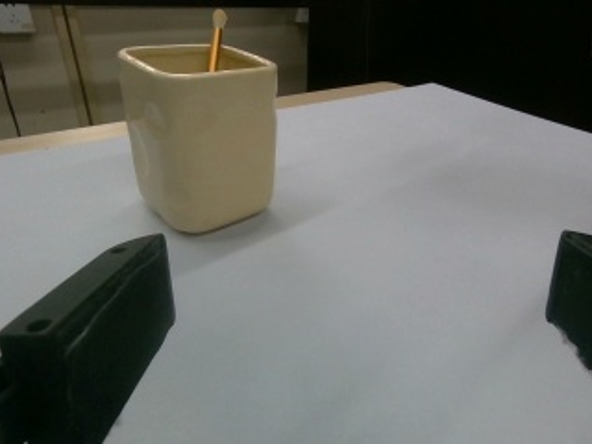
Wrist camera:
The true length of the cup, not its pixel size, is 137 millimetres.
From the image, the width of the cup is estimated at 96 millimetres.
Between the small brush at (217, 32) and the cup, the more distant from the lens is the small brush.
